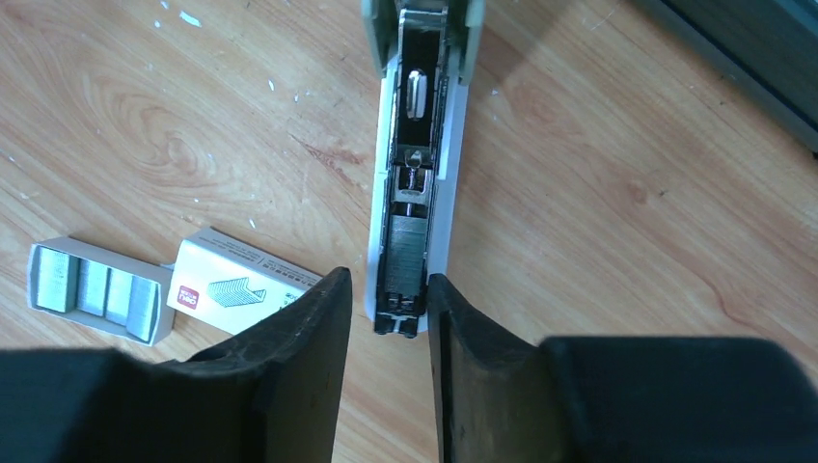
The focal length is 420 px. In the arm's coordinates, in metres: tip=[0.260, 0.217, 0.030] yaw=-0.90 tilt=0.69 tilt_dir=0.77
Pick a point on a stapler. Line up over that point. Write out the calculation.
Stapler: pixel (409, 194)
Spot straight below the gripper: (388, 279)
Error right in the image ≈ 0.009 m
Error up in the image ≈ 0.032 m
Image right, in the arm's axes = (cos(yaw), sin(yaw)) = (cos(-0.90), sin(-0.90)) = (0.622, -0.783)
Image up, in the arm's axes = (-sin(yaw), cos(yaw)) = (0.783, 0.622)
Move = error right × image right + error up × image up = 0.009 × (0.622, -0.783) + 0.032 × (0.783, 0.622) = (0.031, 0.013) m
New position = tip + move = (0.260, 0.217) + (0.031, 0.013) = (0.291, 0.230) m
Distance to move = √(0.031² + 0.013²) = 0.034 m
Lined up to begin with (within 0.02 m)? 0.034 ≥ 0.02, so no
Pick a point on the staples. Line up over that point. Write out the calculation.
Staples: pixel (93, 290)
Spot straight below the gripper: (388, 279)
Error right in the image ≈ -0.128 m
Error up in the image ≈ -0.011 m
Image right, in the arm's axes = (cos(yaw), sin(yaw)) = (cos(-0.90), sin(-0.90)) = (0.622, -0.783)
Image up, in the arm's axes = (-sin(yaw), cos(yaw)) = (0.783, 0.622)
Move = error right × image right + error up × image up = -0.128 × (0.622, -0.783) + (-0.011) × (0.783, 0.622) = (-0.088, 0.093) m
New position = tip + move = (0.260, 0.217) + (-0.088, 0.093) = (0.172, 0.310) m
Distance to move = √((-0.088)² + 0.093²) = 0.128 m
Lined up to begin with (within 0.02 m)? 0.128 ≥ 0.02, so no
